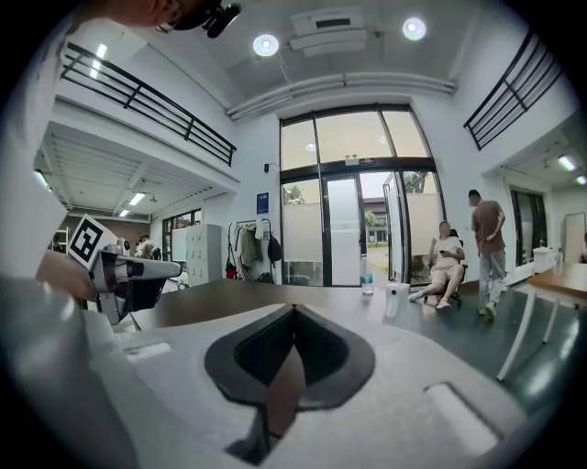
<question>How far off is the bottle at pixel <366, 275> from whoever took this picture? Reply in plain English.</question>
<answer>In camera coordinates, the bottle at pixel <366, 275> has a depth of 0.68 m.</answer>
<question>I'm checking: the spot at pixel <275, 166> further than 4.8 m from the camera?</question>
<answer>no</answer>
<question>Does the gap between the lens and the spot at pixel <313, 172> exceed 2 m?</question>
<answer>yes</answer>
